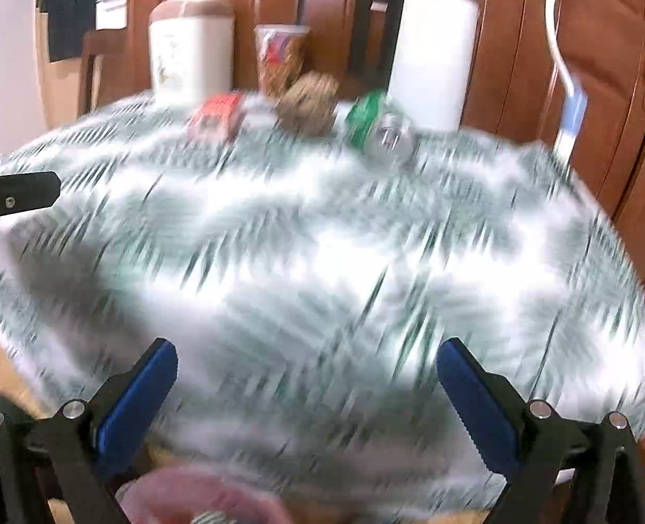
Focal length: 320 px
Operator: Report the depth difference of the brown crumpled ball @ <308, 102> with respect to the spot at <314, 307>. Use a full sentence.
Robot: The distance from the camera to the brown crumpled ball @ <308, 102> exceeds that to the spot at <314, 307> by 15.3 cm.
Operator: Distance, the brown crumpled ball @ <308, 102> to the drink cup @ <279, 58>? Use a full sentence.
Robot: The direct distance between the brown crumpled ball @ <308, 102> and the drink cup @ <279, 58> works out to 18.5 cm.
Operator: I want to know how far the brown lid @ <191, 8> is from the camera. Use a full sentence.
Robot: Looking through the camera, the brown lid @ <191, 8> is about 33.7 cm away.
Operator: Which object lies further away from the lens, the drink cup @ <279, 58> or the green wrapper @ <374, 125>? Use a full sentence.
Robot: Comparing the green wrapper @ <374, 125> and the drink cup @ <279, 58>, the more distant object is the drink cup.
Operator: Camera distance of the leaf-print table @ <308, 260>? Use a full sentence.
Robot: From where the picture was taken, the leaf-print table @ <308, 260> is about 18.6 cm away.
Operator: What's the z-distance of the red carton @ <216, 115> from the camera? Use a full sentence.
Robot: The z-distance from the camera to the red carton @ <216, 115> is 29.2 cm.
Operator: Estimate how far from the lens the spot at <316, 11> is. Use a full sentence.
Robot: From the look of it, the spot at <316, 11> is 43.0 cm from the camera.
Operator: Estimate the distance from the camera to the spot at <391, 458>. Use a full sentence.
Robot: Relative to the camera, the spot at <391, 458> sits at a depth of 21.2 cm.
